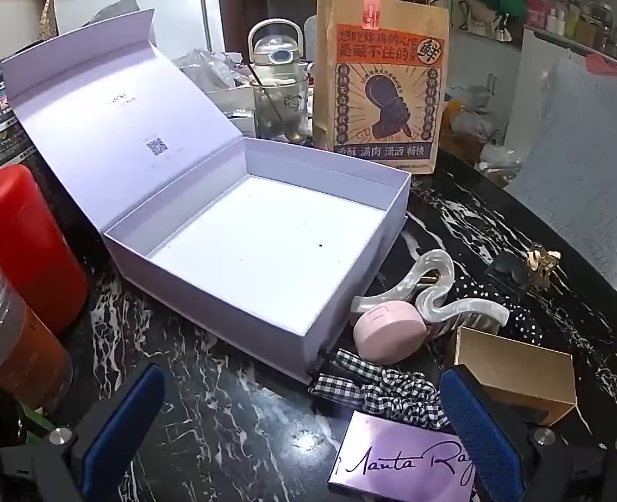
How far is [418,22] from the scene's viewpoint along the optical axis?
0.30 m

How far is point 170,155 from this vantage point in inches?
13.30

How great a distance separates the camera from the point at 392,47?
0.32m

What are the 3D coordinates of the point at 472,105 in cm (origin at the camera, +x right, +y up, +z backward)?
(108.9, 97.1, -187.9)

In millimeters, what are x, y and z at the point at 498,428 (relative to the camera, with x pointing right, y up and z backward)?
(52, -47, -70)

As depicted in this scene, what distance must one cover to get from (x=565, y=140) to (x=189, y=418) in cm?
97.3

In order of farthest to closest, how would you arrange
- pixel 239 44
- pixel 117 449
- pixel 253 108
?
pixel 239 44
pixel 253 108
pixel 117 449

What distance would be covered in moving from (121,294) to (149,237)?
6.7 centimetres

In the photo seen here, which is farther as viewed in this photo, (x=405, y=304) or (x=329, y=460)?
(x=405, y=304)

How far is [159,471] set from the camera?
17.1 cm

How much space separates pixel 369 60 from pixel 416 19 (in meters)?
0.08

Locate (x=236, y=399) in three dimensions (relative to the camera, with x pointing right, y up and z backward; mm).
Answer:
(-51, -105, -216)

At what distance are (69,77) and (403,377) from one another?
468mm

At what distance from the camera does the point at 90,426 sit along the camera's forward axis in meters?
0.06

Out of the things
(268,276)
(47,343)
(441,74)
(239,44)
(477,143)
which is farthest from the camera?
(239,44)

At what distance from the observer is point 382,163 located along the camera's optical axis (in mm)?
414

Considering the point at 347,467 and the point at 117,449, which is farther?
the point at 347,467

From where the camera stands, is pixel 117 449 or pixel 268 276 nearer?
pixel 117 449

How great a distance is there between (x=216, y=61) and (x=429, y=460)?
59.1 centimetres

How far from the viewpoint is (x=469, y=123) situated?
1.73m

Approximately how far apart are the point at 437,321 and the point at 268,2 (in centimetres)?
403.2

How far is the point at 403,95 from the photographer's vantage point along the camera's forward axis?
0.36 metres

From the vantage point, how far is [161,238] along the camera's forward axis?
33.6 cm
